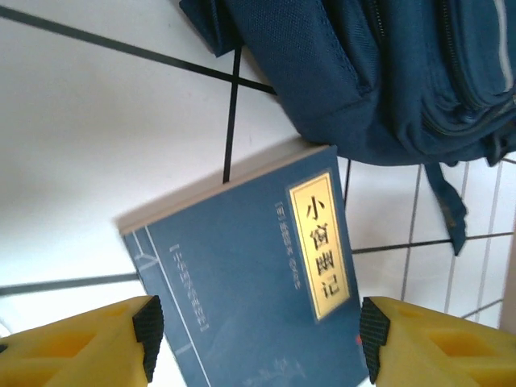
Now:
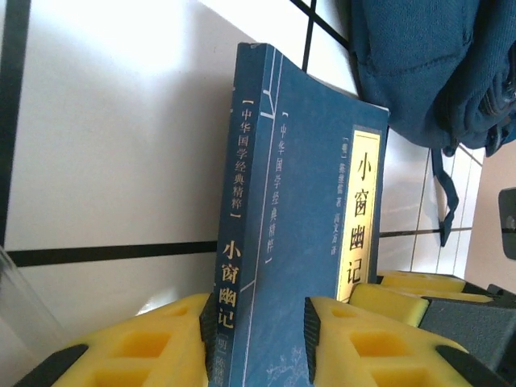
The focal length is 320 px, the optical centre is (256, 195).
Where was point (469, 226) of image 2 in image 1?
[507, 231]
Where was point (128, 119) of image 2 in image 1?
[66, 196]
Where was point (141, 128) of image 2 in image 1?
[77, 200]
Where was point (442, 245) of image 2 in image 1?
[455, 254]
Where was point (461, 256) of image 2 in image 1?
[497, 261]
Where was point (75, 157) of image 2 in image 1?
[29, 226]
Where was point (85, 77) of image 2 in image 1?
[32, 176]
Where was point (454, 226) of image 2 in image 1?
[474, 234]
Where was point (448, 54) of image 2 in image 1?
[355, 101]
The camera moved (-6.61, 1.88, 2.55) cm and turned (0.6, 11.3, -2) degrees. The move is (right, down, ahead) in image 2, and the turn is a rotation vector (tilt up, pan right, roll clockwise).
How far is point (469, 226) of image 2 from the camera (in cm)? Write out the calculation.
Match in image 1: (507, 231)
Lens distortion: small
With the camera's turn undone = (507, 231) rotated by (-0.6, -11.3, 2) degrees = (417, 237)
Disparity in x = 417 - 469 = -52 px
Pixels from centre = 417 - 256 = 161 px
Depth = (focal length × move right - pixels from centre × move ahead) / disparity = (320 × (-6.61) - 161 × 2.55) / (-52) = (-2115.2 - 410.55) / (-52) = -2525.75 / (-52) = 48.6 cm
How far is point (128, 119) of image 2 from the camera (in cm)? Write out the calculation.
Match in image 1: (66, 196)
Lens distortion: small
With the camera's turn undone = (66, 196) rotated by (-0.6, -11.3, 2) degrees = (-32, 191)
Disparity in x = -32 - 128 = -160 px
Pixels from centre = -32 - 256 = -288 px
Depth = (focal length × move right - pixels from centre × move ahead) / disparity = (320 × (-6.61) - (-288) × 2.55) / (-160) = (-2115.2 - (-734.4)) / (-160) = -1380.8 / (-160) = 8.6 cm
